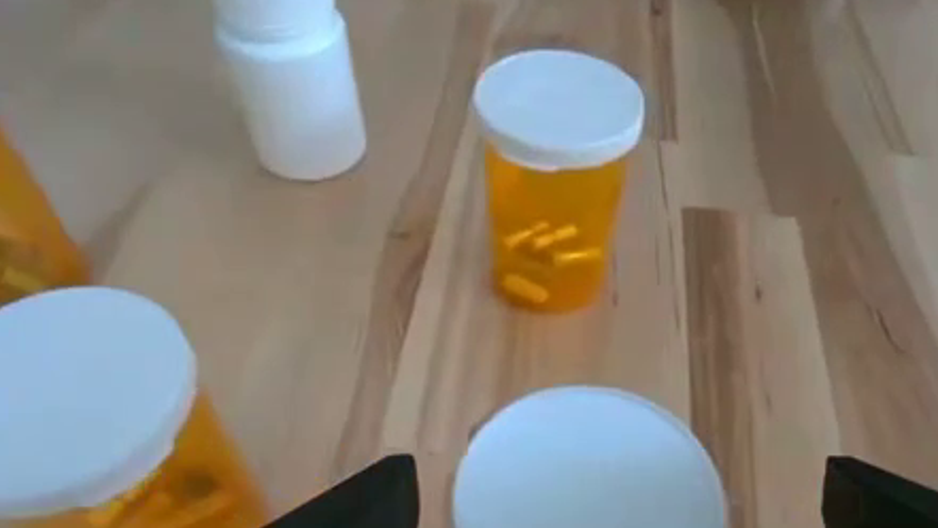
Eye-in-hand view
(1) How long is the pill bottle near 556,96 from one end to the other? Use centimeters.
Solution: ~7.5 centimeters
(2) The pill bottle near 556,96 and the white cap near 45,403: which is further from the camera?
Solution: the pill bottle
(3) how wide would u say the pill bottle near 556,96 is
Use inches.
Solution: ~1.5 inches
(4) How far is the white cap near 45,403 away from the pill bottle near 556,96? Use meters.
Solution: ~0.133 meters
